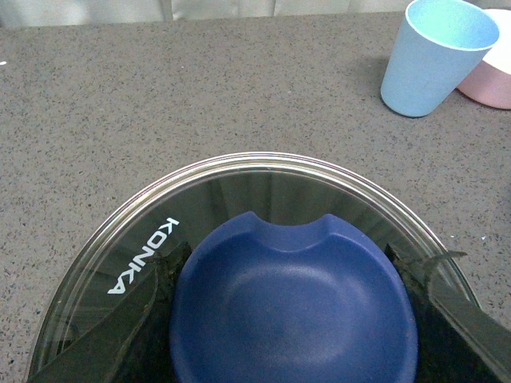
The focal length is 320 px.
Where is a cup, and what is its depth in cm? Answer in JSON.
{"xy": [435, 56], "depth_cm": 25.0}
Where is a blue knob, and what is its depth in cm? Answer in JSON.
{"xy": [291, 312], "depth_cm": 8.4}
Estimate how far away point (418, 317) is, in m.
0.080
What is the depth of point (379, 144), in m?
0.295
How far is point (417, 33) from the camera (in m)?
0.249
